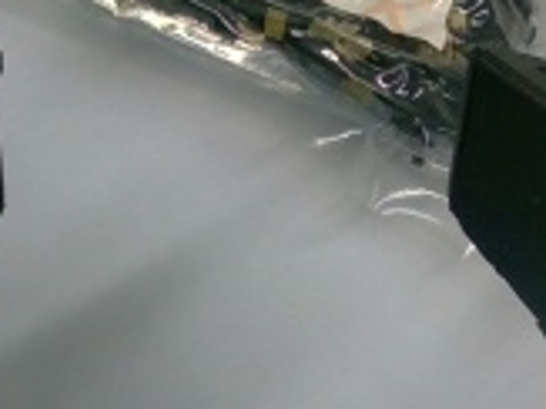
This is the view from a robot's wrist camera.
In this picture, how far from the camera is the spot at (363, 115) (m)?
about 0.162 meters
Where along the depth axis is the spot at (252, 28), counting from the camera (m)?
about 0.161 meters
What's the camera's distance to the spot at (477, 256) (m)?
about 0.179 meters
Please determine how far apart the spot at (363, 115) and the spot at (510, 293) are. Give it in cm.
about 5.5 centimeters
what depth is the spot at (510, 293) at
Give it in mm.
about 178 millimeters
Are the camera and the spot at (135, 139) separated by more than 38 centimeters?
no
